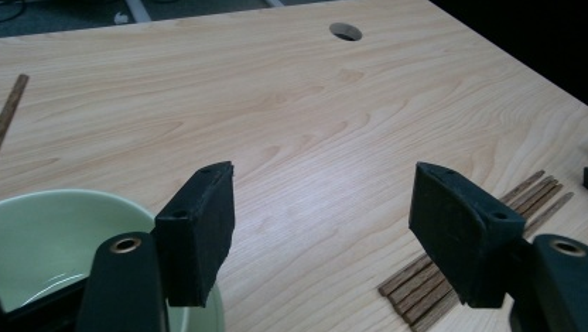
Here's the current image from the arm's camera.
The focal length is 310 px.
point column 191, row 167 behind point column 146, row 201 (depth) = 4.0 cm
depth reading for point column 412, row 161 = 36.9 cm
point column 403, row 215 depth (from camera) = 32.1 cm
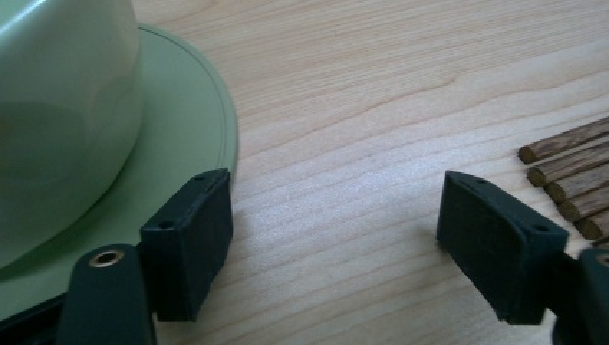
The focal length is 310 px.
depth reading for point column 481, row 331 = 13.0 cm
